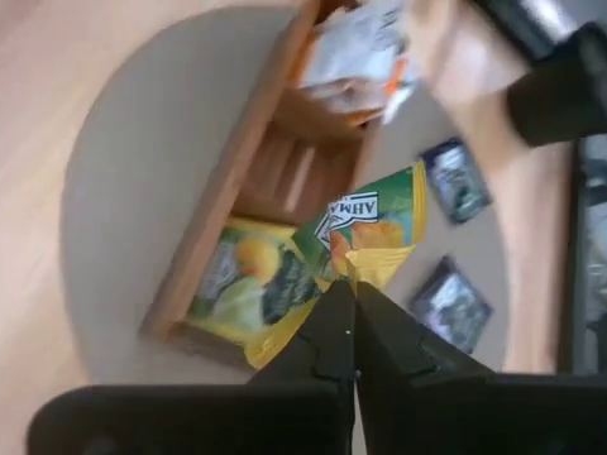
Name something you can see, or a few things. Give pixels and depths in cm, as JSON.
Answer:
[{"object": "yellow-green tea sachet", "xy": [372, 228], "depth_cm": 12.7}]

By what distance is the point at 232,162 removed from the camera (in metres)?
0.220

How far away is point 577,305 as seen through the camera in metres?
0.426

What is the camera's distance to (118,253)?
0.222 meters

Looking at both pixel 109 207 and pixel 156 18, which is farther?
pixel 156 18

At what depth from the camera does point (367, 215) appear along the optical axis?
131mm

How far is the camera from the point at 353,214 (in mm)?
134

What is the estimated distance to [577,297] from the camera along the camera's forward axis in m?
0.430

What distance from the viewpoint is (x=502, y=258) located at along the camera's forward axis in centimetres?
40.0

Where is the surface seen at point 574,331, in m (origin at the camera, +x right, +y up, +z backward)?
(0.279, -0.107, -0.412)

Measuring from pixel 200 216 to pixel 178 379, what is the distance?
0.092m

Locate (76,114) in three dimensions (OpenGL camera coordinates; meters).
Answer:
(-0.125, 0.062, -0.227)

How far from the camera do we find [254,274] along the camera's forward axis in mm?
218

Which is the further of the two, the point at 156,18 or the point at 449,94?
the point at 449,94

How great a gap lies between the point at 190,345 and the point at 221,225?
0.240 feet

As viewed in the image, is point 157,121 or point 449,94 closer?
point 157,121

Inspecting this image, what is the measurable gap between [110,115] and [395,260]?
195 millimetres

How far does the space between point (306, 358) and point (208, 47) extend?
0.874 ft
